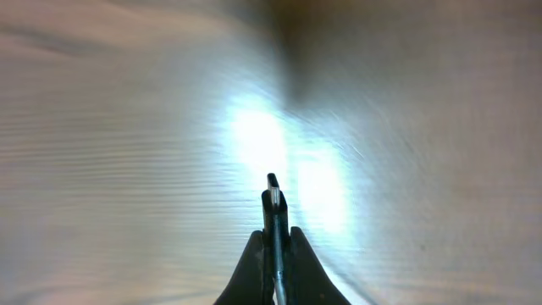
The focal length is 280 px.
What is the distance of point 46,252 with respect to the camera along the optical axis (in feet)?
0.653

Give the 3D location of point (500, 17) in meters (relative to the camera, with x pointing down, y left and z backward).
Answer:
(-0.045, -0.078, -0.091)

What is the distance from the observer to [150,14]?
0.336 feet

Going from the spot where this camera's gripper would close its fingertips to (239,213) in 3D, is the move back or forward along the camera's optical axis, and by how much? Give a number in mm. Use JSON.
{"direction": "forward", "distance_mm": 61}

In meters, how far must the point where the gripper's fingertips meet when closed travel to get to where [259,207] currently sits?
0.057

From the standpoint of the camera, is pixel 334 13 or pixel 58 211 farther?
pixel 58 211

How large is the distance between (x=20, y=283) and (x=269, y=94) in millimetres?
272

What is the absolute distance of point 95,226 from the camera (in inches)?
6.95

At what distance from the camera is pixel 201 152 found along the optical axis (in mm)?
135

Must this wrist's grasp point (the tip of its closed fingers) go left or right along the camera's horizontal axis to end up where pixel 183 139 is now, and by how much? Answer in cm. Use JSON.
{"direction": "left", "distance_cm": 4.1}

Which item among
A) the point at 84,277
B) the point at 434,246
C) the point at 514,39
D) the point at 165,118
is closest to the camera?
the point at 514,39

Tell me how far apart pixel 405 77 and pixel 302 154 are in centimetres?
5.3

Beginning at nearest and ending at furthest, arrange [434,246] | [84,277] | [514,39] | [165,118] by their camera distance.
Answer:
[514,39], [165,118], [434,246], [84,277]

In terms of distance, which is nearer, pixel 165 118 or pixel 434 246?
pixel 165 118

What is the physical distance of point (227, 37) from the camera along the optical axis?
10.4 cm

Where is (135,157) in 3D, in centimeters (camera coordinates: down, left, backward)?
(0.3, 6.8, -14.1)

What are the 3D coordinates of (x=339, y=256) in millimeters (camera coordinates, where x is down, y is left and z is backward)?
(64, -43, -167)

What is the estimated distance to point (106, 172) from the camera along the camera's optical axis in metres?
0.149

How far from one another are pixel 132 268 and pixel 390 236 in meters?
0.178

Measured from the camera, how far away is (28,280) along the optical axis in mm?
224

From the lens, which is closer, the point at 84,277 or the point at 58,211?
the point at 58,211

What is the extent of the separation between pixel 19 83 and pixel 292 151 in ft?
0.421

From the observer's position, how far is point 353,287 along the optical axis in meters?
0.184

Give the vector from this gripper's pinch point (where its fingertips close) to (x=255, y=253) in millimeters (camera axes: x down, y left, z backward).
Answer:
(-5, 4, 16)

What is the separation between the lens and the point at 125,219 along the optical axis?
17.0cm

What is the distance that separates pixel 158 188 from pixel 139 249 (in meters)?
0.063

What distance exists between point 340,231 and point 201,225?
8.2 centimetres
